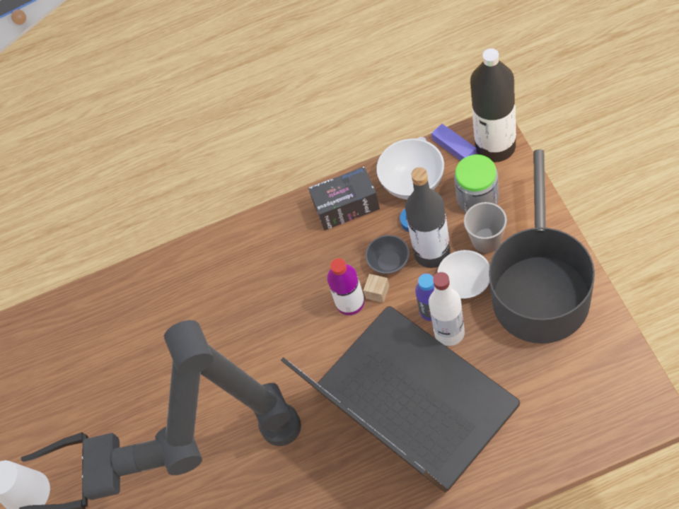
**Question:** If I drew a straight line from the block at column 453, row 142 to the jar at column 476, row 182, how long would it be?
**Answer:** 0.18 m

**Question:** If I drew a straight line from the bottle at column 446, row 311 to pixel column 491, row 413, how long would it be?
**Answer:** 0.22 m

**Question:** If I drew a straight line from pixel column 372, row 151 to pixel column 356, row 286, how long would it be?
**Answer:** 1.06 m

